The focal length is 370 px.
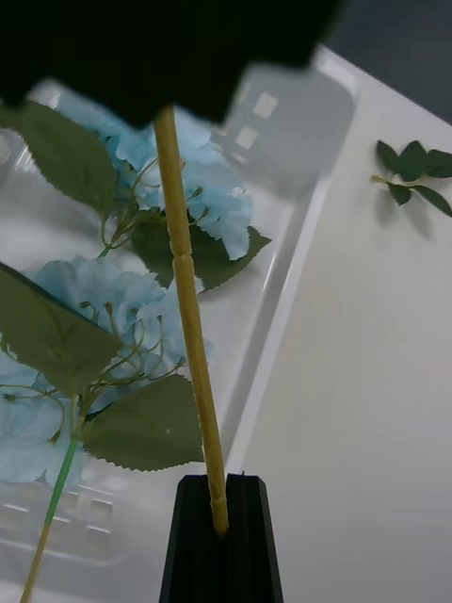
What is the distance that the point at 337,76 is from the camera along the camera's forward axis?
267 millimetres

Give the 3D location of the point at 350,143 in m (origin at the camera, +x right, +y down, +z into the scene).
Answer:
(0.144, -0.179, 0.416)

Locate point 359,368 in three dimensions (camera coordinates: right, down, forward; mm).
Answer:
(136, 68, 371)

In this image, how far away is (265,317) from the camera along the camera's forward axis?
325 mm

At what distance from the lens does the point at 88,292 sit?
24.3 cm

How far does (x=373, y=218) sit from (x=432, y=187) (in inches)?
4.03

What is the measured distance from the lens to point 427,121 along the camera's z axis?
0.456 meters

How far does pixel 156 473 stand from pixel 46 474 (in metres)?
0.081

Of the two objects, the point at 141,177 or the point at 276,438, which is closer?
the point at 141,177

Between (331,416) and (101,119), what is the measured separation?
1.049 feet

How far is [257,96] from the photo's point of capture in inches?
11.62

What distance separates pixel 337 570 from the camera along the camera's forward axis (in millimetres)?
330

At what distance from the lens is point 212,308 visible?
32.7 centimetres

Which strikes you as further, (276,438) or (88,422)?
(276,438)

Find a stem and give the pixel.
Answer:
[188, 301]

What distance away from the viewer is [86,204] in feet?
0.954

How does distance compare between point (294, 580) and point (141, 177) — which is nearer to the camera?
point (141, 177)

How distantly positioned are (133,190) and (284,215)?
6.23 inches
